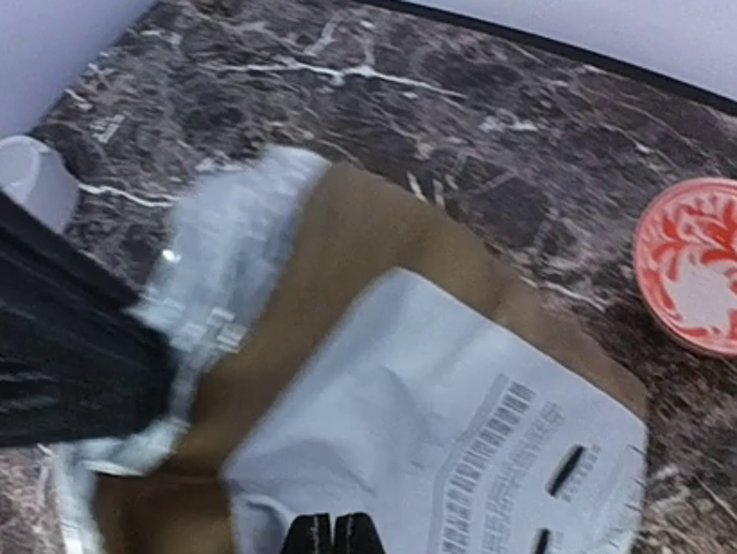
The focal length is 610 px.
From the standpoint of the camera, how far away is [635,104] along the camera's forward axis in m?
0.45

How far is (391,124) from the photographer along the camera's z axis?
49.9 cm

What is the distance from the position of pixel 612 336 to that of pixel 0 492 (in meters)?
0.47

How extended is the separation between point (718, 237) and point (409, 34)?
0.34 metres

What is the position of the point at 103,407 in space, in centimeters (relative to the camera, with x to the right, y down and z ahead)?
(-3.7, 1.9, 8.0)

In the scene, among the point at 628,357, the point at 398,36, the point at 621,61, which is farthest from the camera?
the point at 398,36

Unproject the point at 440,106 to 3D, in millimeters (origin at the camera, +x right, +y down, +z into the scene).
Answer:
(61, -141, 497)

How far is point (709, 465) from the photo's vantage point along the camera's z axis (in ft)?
1.05

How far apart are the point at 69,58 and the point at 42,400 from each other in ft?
2.45

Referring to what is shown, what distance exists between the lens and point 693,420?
1.097ft

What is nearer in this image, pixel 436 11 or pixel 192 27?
pixel 436 11

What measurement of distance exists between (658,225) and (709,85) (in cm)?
20.3

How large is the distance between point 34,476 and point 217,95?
1.277 feet

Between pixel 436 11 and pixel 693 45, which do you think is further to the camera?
pixel 436 11

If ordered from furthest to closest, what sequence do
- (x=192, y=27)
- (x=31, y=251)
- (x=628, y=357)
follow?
(x=192, y=27)
(x=628, y=357)
(x=31, y=251)

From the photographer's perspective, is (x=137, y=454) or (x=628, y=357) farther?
(x=628, y=357)

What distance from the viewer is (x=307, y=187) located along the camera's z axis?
0.09 m

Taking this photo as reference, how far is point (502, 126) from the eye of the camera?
1.545 ft

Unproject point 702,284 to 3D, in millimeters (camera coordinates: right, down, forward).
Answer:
(215, 8, 357)

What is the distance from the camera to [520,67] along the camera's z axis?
496 millimetres

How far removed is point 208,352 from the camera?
0.273 ft

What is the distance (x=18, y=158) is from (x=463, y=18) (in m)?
0.47

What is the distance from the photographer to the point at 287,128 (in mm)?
529
